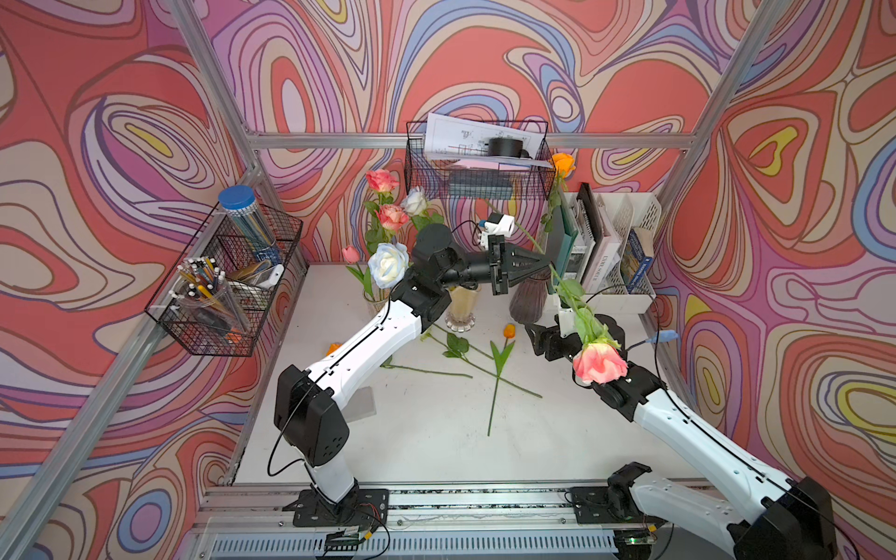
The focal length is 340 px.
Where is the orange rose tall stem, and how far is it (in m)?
(564, 165), 0.876 m
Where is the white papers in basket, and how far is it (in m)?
(447, 138), 0.877 m
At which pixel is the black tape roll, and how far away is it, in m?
(511, 148), 0.837 m
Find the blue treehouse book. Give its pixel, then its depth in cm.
(635, 264), 102.7 cm
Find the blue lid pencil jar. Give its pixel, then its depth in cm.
(239, 201), 71.5 cm
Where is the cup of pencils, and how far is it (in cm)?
(202, 289), 58.4 cm
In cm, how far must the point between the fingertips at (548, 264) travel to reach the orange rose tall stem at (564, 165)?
42.2
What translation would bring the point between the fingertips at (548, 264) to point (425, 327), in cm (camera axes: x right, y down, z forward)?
-20.9, 10.7, -1.3
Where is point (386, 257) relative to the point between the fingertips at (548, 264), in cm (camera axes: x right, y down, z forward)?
-28.3, -1.6, 3.4
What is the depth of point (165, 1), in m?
0.673
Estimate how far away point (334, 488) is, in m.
0.607
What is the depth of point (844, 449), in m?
0.575
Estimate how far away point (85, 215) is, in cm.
52.0
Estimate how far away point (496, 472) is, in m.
0.801
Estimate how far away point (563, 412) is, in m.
0.891
